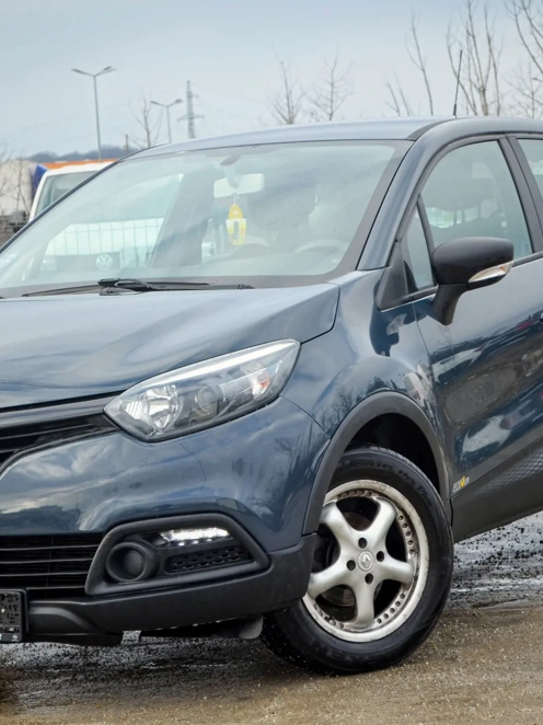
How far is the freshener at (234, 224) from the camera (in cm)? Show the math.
Edge pixels: (236, 203), (236, 245)
True span ≈ 13.1 cm
Apparent span = 245 − 203 = 42 px
Focal length ≈ 2480 px
Distance = focal length × true span / apparent span = 2480 × 13.1 / 42 = 773.5 cm
